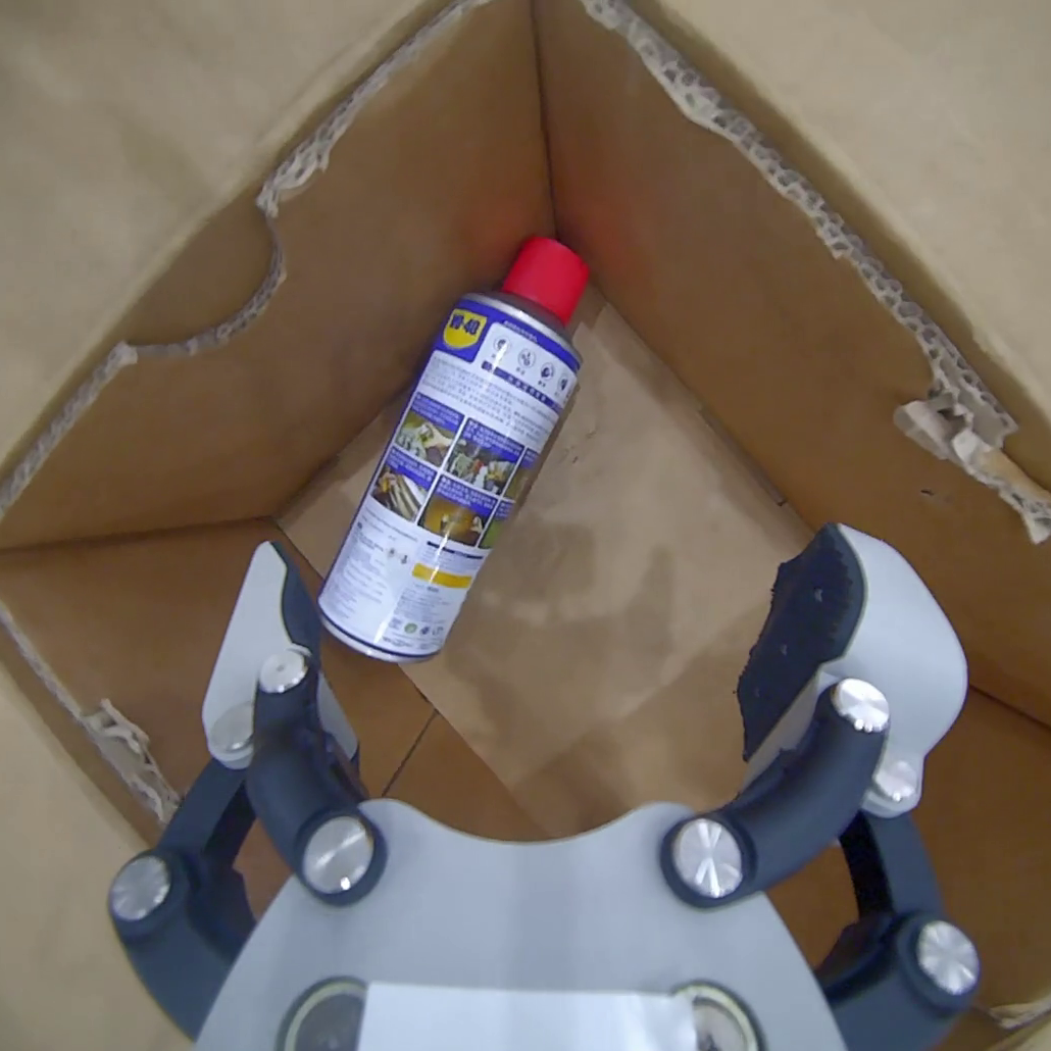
width of the spray can in scene - 6.1 centimeters
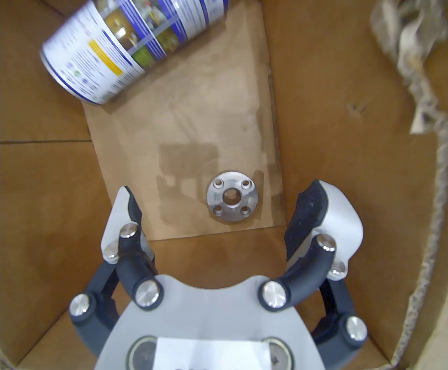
width of the round metal flange seen at (232, 194) in scene - 5.6 centimeters
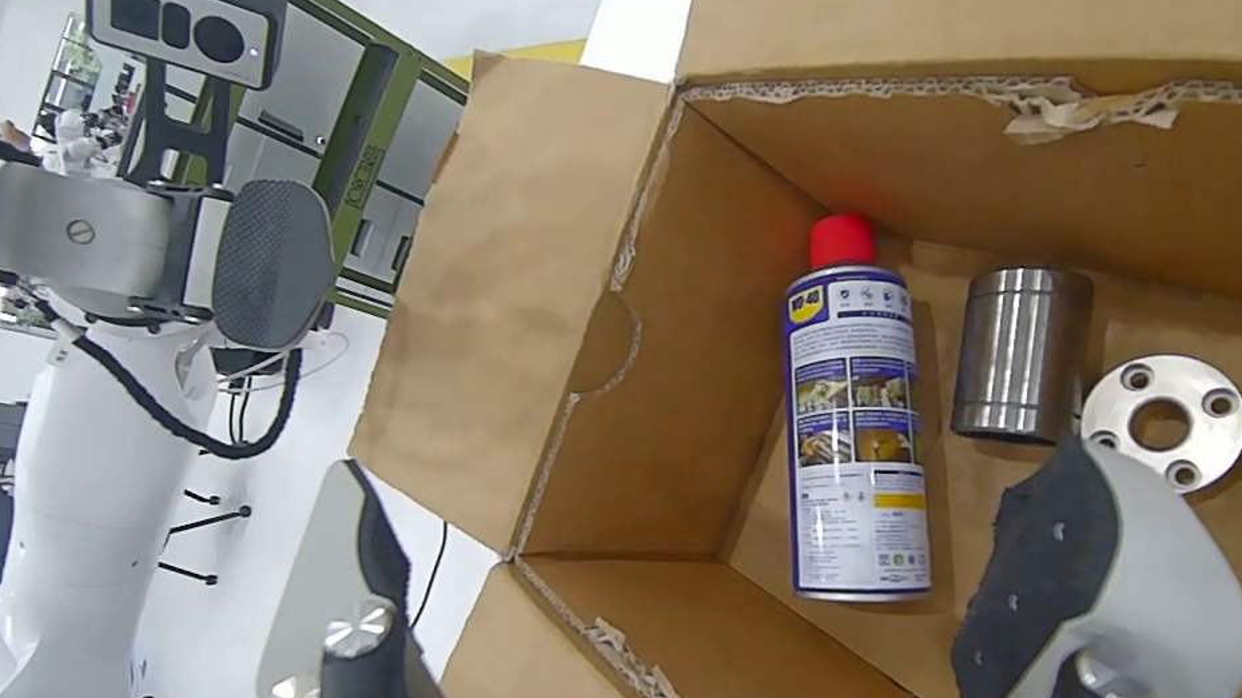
width of the shiny steel cylinder in scene - 5.0 centimeters
